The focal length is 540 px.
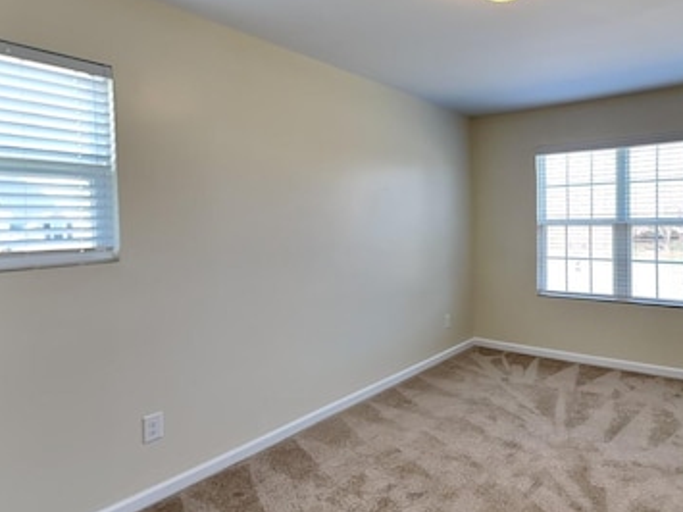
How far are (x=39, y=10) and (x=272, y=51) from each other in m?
1.12

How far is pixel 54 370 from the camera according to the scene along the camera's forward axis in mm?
2438

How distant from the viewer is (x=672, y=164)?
11.9ft

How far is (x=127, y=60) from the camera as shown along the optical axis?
2.57 metres

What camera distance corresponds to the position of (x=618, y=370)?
3.93m

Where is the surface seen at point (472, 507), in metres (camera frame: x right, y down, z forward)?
(0.60, 1.11, 2.40)

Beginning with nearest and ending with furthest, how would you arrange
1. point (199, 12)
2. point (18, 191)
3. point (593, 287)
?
point (18, 191) < point (199, 12) < point (593, 287)

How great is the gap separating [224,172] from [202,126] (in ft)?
0.81

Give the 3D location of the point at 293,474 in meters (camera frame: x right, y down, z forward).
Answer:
(-0.21, 1.08, 2.85)

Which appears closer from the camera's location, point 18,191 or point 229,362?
point 18,191

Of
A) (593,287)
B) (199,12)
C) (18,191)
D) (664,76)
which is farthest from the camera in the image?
(593,287)

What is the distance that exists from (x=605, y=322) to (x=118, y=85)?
361cm

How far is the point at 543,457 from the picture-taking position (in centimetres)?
274

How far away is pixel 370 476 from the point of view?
2.75 meters

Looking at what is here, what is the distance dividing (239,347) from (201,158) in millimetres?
997

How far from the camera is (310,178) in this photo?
338 cm

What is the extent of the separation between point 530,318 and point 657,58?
7.71 ft

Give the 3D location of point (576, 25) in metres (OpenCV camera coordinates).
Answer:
(1.21, -1.18, 2.58)

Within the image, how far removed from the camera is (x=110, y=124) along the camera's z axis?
100 inches

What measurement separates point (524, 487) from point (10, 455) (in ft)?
6.93

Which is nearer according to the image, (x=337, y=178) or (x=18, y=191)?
(x=18, y=191)

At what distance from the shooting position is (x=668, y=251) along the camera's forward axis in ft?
12.1
